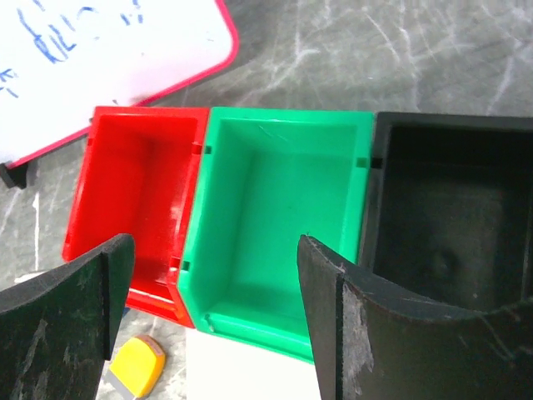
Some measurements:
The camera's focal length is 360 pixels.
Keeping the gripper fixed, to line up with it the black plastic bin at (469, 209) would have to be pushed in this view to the left.
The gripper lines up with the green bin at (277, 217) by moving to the right.
